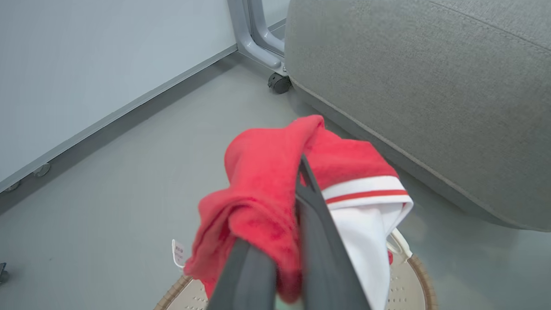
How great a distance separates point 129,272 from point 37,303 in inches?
6.66

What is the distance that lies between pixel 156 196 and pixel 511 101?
59.0 cm

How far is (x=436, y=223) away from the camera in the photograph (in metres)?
0.426

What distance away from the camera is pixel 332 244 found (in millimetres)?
61

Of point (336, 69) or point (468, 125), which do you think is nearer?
point (468, 125)

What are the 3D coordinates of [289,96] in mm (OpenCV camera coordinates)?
(40, -163, 632)

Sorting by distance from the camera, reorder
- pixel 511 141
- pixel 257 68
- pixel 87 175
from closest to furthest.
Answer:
pixel 511 141 → pixel 87 175 → pixel 257 68

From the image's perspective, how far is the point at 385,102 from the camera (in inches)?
13.72

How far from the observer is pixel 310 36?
0.393 m

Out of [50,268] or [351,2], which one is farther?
[50,268]

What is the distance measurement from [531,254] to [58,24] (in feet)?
3.059

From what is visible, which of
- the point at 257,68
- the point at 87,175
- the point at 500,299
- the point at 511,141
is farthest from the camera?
the point at 257,68

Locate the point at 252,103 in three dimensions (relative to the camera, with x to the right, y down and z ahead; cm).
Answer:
(-6.2, -14.2, 62.3)

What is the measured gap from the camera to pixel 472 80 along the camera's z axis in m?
0.248

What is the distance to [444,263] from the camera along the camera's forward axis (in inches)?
15.35

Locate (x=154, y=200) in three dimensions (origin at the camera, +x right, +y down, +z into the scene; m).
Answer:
(-0.252, 0.095, 0.482)

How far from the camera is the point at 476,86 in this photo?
249mm

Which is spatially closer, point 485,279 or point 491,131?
point 491,131

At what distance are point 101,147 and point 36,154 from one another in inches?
5.06

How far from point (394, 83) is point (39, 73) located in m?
0.591

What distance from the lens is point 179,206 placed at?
472 mm

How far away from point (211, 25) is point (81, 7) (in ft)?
0.889

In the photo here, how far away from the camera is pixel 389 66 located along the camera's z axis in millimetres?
311
